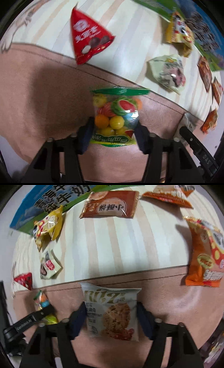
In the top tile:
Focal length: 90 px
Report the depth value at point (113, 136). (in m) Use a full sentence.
From the viewpoint of this photo, point (113, 136) is 0.094 m away.
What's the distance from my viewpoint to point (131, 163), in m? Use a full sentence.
The depth of point (131, 163) is 0.137 m.
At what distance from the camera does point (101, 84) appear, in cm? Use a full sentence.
The camera sees point (101, 84) at a depth of 11.2 cm.
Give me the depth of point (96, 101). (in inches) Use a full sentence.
The z-distance from the camera to point (96, 101) is 3.9 in.
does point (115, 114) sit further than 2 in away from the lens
Yes
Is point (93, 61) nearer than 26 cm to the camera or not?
Yes
